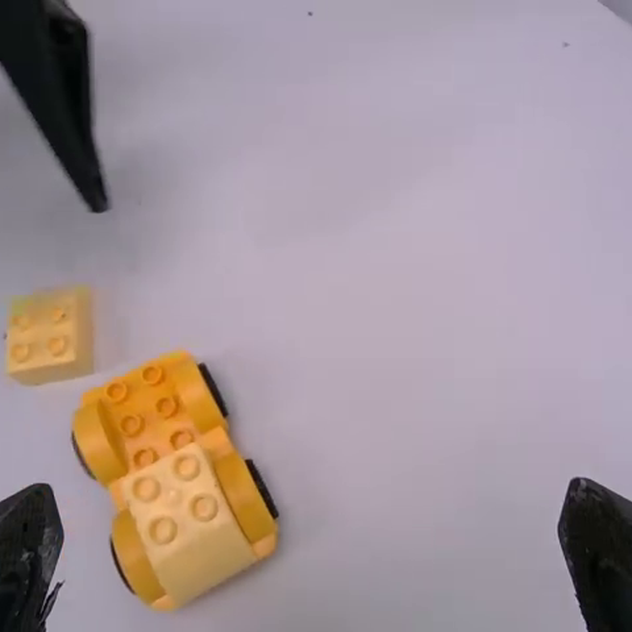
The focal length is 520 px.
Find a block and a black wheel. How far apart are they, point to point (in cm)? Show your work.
Block: at (50, 325), depth ~ 23.7 cm
Black wheel: at (203, 368), depth ~ 22.5 cm
Difference in the image plane ~ 7.6 cm
Depth difference = 23.7 - 22.5 = 1.2 cm
Distance = sqrt(difference in the image plane**2 + depth difference**2) = sqrt(7.6**2 + 1.2**2) = 7.7 cm
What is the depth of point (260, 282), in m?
0.27
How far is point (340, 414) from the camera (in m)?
0.24
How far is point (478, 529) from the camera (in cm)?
21.5
